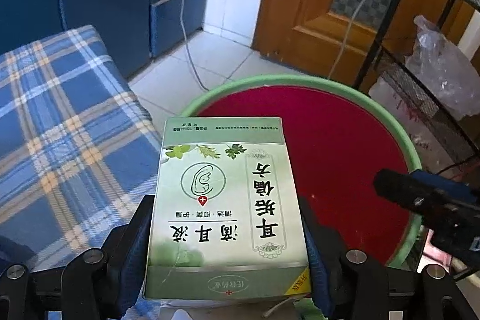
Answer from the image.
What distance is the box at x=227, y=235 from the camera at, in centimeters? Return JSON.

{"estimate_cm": 9.1}

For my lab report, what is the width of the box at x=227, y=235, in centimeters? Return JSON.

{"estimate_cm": 5.3}

